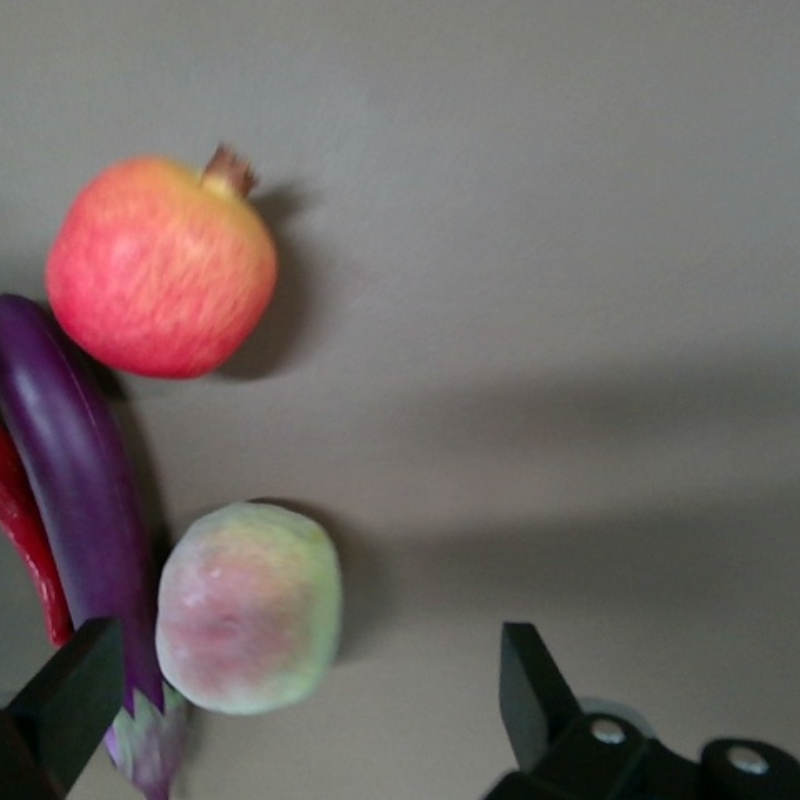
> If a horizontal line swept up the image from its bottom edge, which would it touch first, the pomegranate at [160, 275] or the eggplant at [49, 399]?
The eggplant
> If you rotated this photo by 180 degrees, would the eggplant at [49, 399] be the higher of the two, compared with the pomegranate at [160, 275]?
Yes
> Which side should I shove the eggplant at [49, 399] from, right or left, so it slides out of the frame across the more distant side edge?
Left
